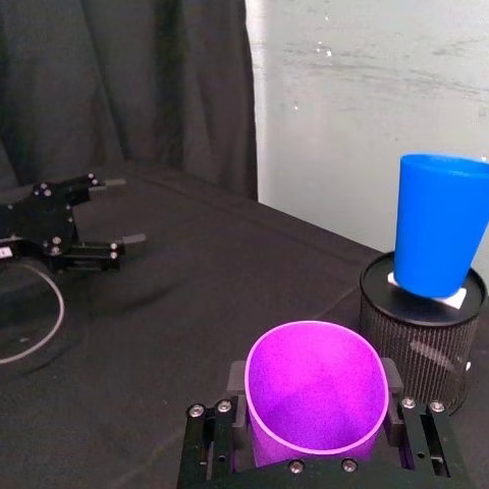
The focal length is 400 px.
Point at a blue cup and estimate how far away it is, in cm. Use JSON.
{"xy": [449, 194], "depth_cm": 22.0}
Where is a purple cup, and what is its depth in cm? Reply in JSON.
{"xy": [316, 381], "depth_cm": 17.0}
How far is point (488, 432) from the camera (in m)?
0.285
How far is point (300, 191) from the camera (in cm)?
96.2
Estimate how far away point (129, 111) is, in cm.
78.3
